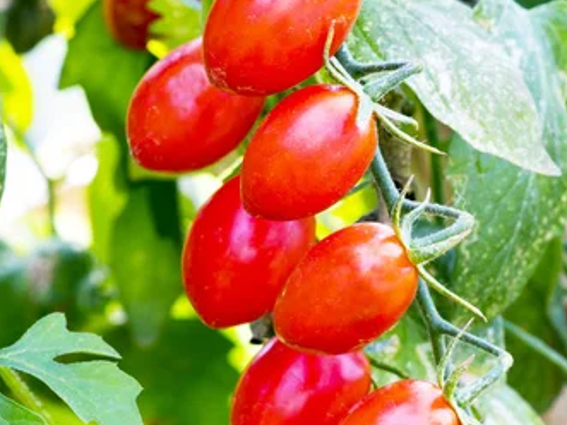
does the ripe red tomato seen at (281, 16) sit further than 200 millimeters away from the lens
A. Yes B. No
A. Yes
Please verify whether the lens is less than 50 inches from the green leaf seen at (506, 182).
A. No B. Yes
B. Yes
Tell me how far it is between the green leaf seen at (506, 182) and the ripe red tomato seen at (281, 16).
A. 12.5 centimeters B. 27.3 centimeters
A. 12.5 centimeters
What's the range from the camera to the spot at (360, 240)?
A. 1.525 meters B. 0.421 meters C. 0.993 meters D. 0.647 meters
B. 0.421 meters
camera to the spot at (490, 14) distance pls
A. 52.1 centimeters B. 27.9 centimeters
A. 52.1 centimeters
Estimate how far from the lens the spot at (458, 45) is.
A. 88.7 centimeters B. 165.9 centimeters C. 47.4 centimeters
C. 47.4 centimeters
